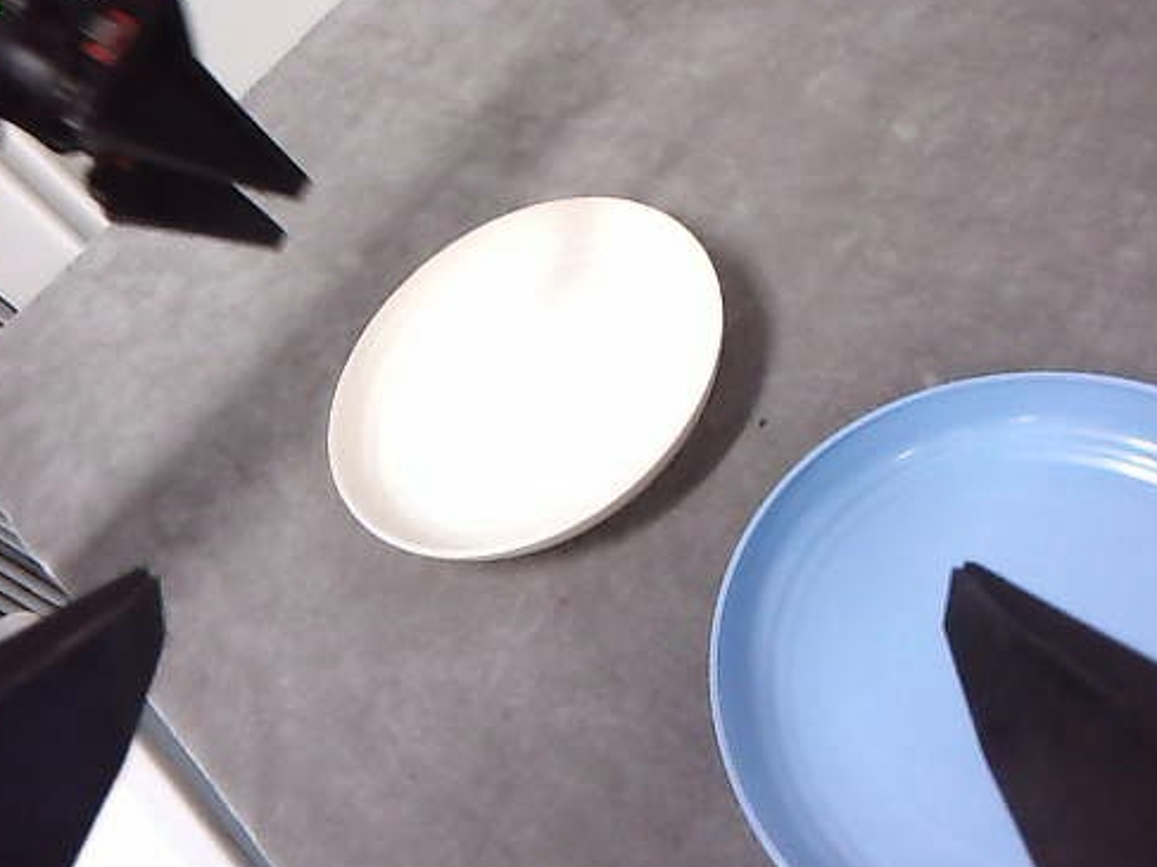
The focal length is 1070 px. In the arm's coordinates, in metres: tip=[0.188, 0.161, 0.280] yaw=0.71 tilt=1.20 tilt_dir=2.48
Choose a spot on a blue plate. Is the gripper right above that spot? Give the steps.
Blue plate: at (887, 597)
Going straight down, the gripper lands: below the image
Gap right in the image ≈ 0.008 m
Gap up in the image ≈ 0.132 m
Image right, in the arm's axes = (cos(yaw), sin(yaw)) = (cos(0.71), sin(0.71)) = (0.758, 0.652)
Image up, in the arm's axes = (-sin(yaw), cos(yaw)) = (-0.652, 0.758)
Move = gap right * image right + gap up * image up = 0.008 * (0.758, 0.652) + 0.132 * (-0.652, 0.758) = (-0.080, 0.105) m
Target = tip + move = (0.188, 0.161) + (-0.080, 0.105) = (0.108, 0.266) m
Length of the move = sqrt((-0.080)^2 + 0.105^2) = 0.132 m
Lined up (within 0.02 m)? 0.132 >= 0.02, so no
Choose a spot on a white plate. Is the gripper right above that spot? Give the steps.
White plate: at (533, 378)
Going straight down, the gripper lands: below the image
Gap right in the image ≈ -0.124 m
Gap up in the image ≈ 0.276 m
Image right, in the arm's axes = (cos(yaw), sin(yaw)) = (cos(0.71), sin(0.71)) = (0.758, 0.652)
Image up, in the arm's axes = (-sin(yaw), cos(yaw)) = (-0.652, 0.758)
Move = gap right * image right + gap up * image up = -0.124 * (0.758, 0.652) + 0.276 * (-0.652, 0.758) = (-0.274, 0.128) m
Target = tip + move = (0.188, 0.161) + (-0.274, 0.128) = (-0.086, 0.289) m
Length of the move = sqrt((-0.274)^2 + 0.128^2) = 0.302 m
Lined up (within 0.02 m)? 0.302 >= 0.02, so no
